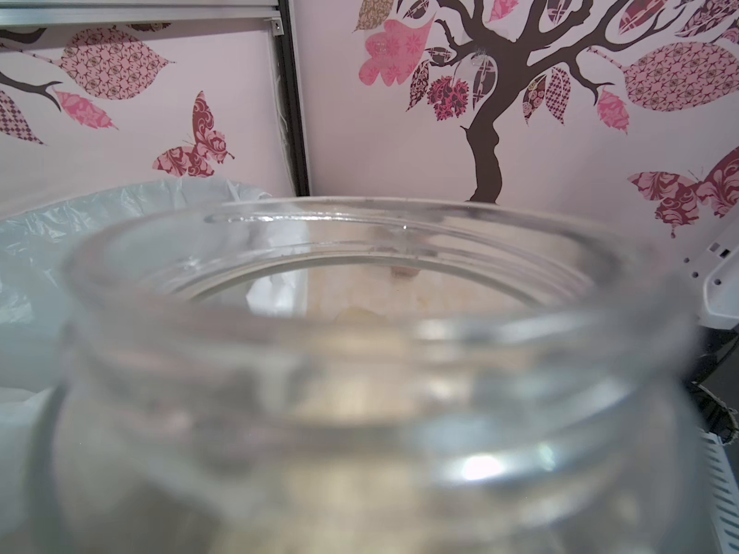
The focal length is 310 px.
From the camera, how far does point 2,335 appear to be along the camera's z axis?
0.710 ft

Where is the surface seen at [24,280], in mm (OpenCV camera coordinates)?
(-267, 3, 227)

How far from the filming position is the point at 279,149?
2.761 feet

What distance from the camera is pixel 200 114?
1.992 feet

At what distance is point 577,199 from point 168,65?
840 millimetres

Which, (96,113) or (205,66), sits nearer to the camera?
(96,113)

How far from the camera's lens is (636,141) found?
0.586m

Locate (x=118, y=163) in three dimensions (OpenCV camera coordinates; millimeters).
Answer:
(-424, -179, 495)

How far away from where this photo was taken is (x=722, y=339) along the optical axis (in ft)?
1.068

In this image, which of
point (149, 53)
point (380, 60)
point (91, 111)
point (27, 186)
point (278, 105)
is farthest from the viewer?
point (278, 105)

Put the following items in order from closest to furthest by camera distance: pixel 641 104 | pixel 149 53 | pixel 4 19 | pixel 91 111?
1. pixel 4 19
2. pixel 91 111
3. pixel 149 53
4. pixel 641 104

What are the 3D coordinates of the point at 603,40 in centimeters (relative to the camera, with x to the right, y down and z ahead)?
(39.8, -37.8, 52.7)

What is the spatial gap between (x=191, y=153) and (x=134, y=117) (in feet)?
0.392

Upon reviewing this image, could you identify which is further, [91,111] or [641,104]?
[641,104]

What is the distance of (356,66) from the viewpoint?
68.8 cm

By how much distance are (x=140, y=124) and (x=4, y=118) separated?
0.170 m

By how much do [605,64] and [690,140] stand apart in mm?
198

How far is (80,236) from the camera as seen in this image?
256mm

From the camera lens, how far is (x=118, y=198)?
26.5 cm

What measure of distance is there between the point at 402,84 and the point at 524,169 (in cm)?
31.8

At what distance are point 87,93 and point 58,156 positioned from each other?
0.098 metres

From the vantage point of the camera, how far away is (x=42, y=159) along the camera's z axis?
408 mm

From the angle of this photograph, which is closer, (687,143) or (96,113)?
(96,113)
